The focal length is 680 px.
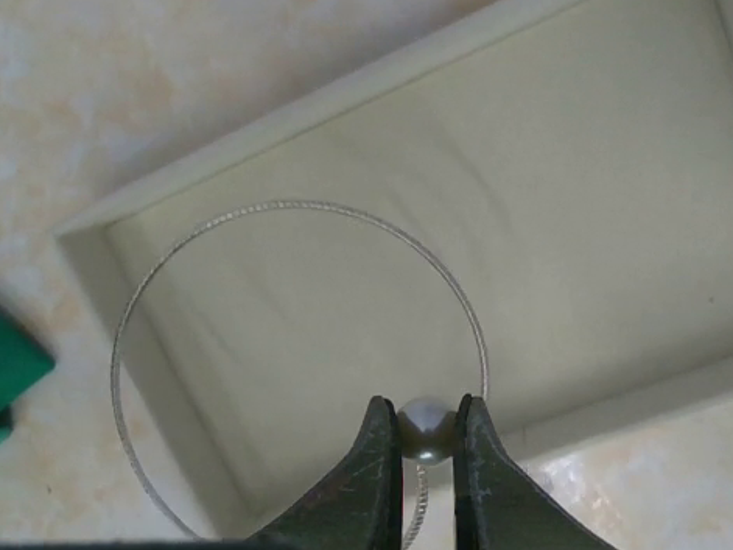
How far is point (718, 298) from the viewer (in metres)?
0.207

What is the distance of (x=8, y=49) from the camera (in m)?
0.259

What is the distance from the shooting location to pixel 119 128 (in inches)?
10.00

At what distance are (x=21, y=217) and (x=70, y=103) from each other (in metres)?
0.049

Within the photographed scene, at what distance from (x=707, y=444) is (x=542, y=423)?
0.193 ft

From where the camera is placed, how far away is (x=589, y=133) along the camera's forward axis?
20.8 centimetres

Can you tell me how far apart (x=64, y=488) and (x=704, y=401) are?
258 mm

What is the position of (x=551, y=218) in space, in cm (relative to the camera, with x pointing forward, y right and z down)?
(21.7, 6.1, -1.8)

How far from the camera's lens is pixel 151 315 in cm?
26.3

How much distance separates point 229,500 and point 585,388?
5.67 inches

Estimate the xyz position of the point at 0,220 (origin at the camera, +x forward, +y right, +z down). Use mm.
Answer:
(275, -137, -20)

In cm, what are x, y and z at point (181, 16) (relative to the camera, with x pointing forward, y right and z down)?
(24.0, -6.1, -8.6)

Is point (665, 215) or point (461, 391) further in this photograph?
point (461, 391)

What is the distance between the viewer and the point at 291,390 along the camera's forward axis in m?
0.255

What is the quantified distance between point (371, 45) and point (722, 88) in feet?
0.362

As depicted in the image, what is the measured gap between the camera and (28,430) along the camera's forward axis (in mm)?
295

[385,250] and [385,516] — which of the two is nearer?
[385,516]

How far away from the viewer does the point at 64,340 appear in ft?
0.919

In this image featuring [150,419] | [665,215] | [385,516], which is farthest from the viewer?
[150,419]

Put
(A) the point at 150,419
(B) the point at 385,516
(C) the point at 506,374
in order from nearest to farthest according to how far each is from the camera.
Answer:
(B) the point at 385,516
(C) the point at 506,374
(A) the point at 150,419

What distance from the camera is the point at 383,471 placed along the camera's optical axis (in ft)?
0.321

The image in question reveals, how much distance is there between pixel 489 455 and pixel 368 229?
5.49 inches

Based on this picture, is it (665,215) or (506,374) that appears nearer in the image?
(665,215)
